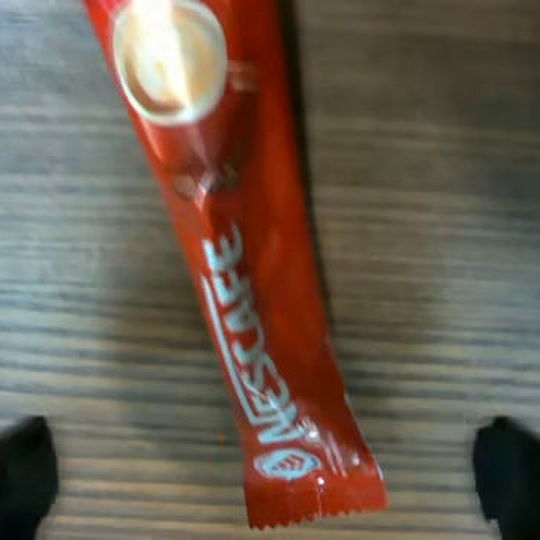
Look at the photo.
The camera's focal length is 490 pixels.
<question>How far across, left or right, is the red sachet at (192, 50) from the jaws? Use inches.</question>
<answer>Left: 0.4 in.</answer>
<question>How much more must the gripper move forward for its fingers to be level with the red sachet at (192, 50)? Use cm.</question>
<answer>0.5 cm.</answer>
